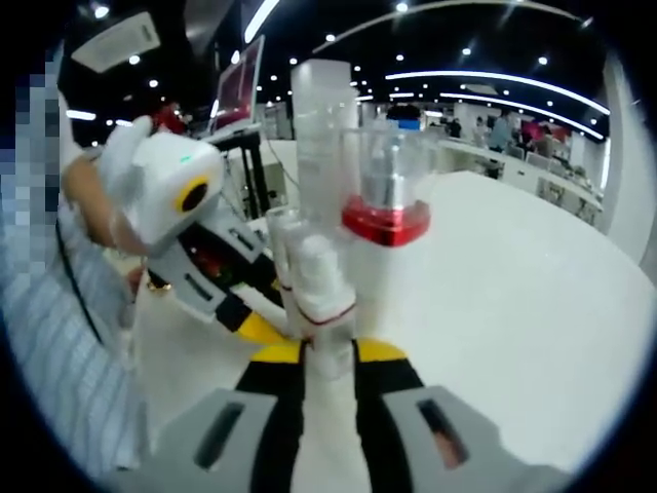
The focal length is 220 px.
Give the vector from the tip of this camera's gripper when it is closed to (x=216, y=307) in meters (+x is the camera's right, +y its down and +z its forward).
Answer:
(-0.091, -0.012, 0.006)

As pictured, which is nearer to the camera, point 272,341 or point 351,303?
point 351,303

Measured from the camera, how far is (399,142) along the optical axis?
78mm

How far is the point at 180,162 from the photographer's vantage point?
0.091 m

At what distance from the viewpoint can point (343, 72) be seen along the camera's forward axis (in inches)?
124.10

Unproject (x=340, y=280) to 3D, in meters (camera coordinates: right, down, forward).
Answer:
(0.005, 0.016, 0.099)

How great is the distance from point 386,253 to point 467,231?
0.331 meters

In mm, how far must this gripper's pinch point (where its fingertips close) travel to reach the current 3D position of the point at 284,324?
95

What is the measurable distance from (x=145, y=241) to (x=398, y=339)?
0.213 metres

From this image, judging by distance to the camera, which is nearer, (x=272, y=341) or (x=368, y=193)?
(x=368, y=193)

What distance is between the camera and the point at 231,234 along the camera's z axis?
0.541 ft

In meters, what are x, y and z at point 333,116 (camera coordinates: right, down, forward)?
(0.002, -0.066, 0.097)

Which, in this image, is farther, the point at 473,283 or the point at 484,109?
the point at 484,109

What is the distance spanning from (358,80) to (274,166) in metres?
4.018

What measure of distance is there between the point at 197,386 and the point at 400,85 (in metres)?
5.817

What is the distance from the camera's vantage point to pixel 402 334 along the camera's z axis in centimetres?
18.2

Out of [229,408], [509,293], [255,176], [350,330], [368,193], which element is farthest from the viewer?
[255,176]

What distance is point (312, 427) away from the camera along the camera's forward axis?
0.114 meters

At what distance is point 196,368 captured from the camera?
0.498ft

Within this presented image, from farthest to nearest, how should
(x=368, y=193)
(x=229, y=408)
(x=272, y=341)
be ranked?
1. (x=272, y=341)
2. (x=368, y=193)
3. (x=229, y=408)

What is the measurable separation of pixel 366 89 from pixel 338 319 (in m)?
5.519

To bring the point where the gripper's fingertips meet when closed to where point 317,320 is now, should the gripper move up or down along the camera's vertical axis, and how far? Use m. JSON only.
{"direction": "up", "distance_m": 0.018}

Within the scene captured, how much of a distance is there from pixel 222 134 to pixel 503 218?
0.650 metres

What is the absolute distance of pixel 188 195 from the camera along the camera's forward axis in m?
0.103

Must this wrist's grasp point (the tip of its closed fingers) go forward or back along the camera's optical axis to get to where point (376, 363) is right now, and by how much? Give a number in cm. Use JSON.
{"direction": "back", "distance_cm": 4.5}

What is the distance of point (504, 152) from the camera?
205.0 cm

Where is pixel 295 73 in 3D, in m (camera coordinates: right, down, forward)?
(-0.624, -3.150, 2.985)
